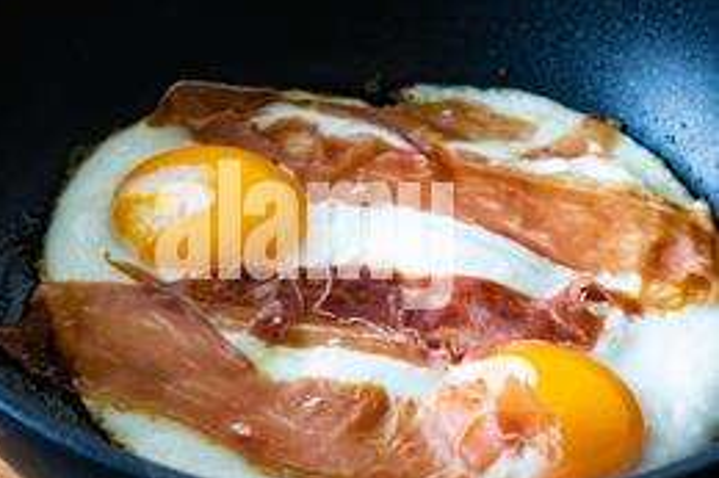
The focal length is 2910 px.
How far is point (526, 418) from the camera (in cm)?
61.0
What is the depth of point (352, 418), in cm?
62.1
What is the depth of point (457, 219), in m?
0.675
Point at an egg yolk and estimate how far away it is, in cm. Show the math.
Location: (211, 214)
Endpoints: (114, 205), (302, 219)
Span in the image = √((302 - 114)² + (219 - 205)²) = 189 px
Real span ≈ 4.3 cm
Depth = focal length · real span / span in the image = 2910 · 4.3 / 189 = 66.2 cm
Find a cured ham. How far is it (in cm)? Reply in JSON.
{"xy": [264, 410], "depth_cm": 62.4}
